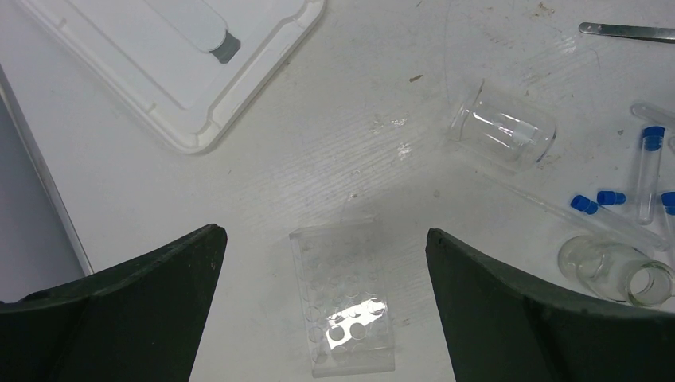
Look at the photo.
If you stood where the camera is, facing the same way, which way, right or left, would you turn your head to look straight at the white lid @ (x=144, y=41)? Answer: Left
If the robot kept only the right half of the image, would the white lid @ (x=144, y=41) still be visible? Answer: No
